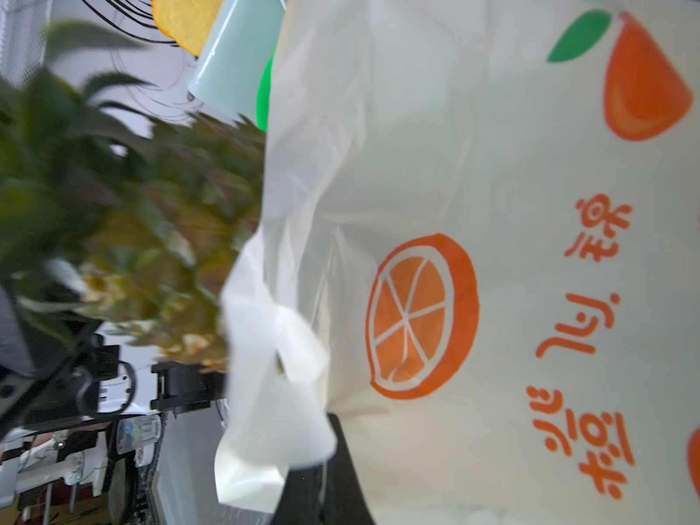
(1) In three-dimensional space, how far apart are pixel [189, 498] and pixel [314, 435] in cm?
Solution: 77 centimetres
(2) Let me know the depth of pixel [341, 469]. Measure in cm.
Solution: 7 centimetres
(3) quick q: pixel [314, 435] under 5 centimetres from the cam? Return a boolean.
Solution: false
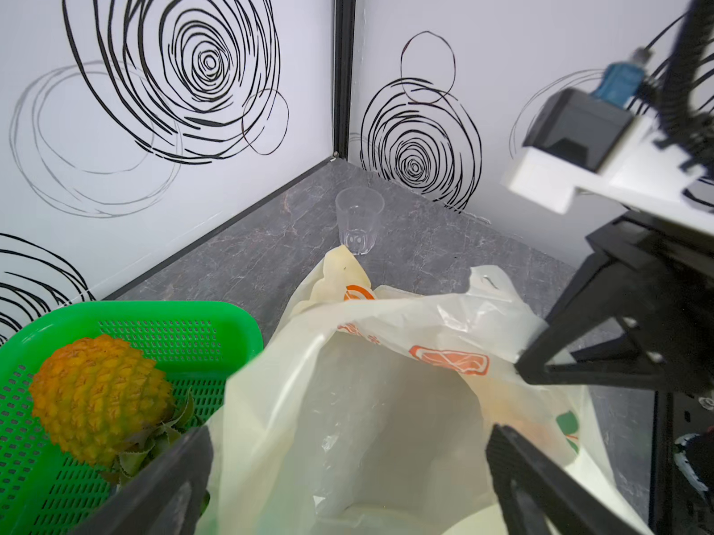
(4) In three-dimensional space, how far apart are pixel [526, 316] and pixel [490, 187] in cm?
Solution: 53 centimetres
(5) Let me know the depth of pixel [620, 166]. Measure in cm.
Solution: 13 centimetres
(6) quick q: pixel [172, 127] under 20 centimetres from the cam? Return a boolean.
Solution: false
